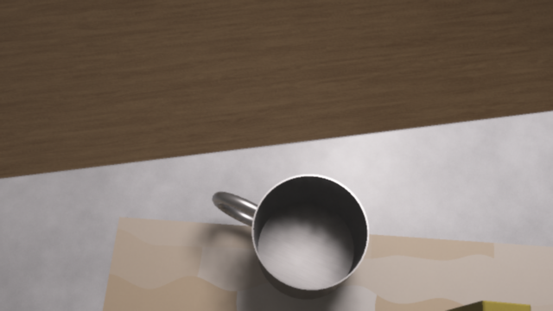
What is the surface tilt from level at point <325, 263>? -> around 0°
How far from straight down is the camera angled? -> around 21°
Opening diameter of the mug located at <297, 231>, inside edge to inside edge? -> around 9 cm
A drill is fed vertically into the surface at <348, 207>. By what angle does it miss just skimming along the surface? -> around 0°
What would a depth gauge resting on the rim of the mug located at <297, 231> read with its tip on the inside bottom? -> around 7 cm
